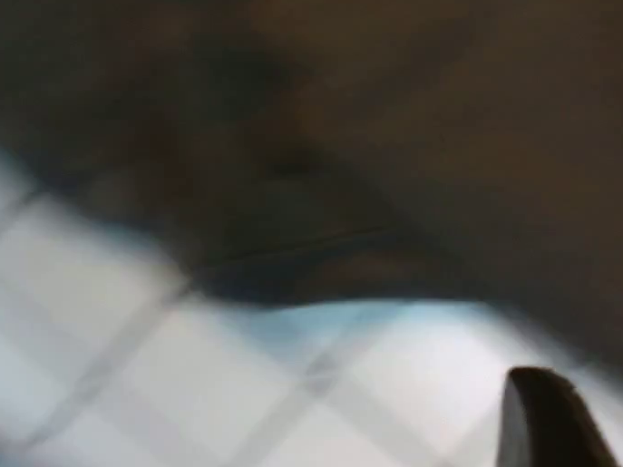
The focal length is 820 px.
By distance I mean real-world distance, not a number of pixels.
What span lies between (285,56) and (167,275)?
0.218ft

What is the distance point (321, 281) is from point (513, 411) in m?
0.123

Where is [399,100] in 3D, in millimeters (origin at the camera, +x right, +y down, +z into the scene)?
(23, -34, 211)

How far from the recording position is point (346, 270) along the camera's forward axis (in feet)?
0.725

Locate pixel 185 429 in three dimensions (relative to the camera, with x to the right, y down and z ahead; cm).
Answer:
(-3.6, 5.5, 23.4)

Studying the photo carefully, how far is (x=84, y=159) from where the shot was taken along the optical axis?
0.711 feet

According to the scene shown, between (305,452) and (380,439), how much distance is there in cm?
2.2

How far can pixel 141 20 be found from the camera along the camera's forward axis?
20.9cm

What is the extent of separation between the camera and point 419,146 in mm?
213

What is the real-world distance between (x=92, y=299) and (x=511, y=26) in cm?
13.2

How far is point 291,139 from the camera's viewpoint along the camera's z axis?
0.214m

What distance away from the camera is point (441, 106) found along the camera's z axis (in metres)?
0.211

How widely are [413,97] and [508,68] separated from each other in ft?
0.081

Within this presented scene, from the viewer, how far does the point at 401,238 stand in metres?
0.219

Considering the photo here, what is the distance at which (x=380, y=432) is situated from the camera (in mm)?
232

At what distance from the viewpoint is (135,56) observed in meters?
0.211

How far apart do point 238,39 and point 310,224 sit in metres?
0.052

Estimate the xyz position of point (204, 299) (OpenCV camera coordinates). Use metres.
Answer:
(-0.029, 0.018, 0.224)
